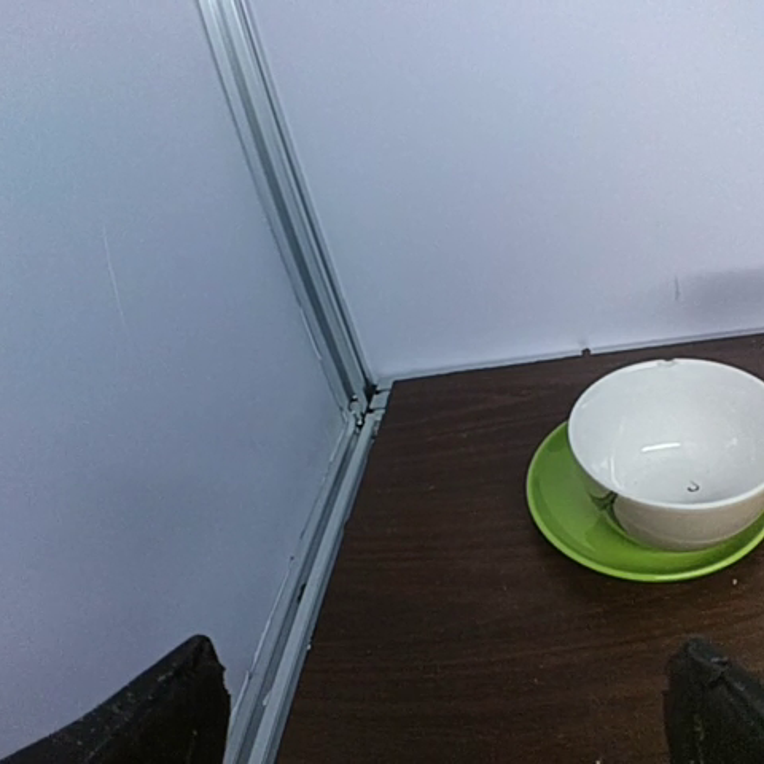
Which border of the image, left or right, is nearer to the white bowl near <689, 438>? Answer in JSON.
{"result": "right"}
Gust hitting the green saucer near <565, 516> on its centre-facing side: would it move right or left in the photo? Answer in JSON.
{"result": "right"}
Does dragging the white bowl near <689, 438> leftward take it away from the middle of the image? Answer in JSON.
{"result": "no"}
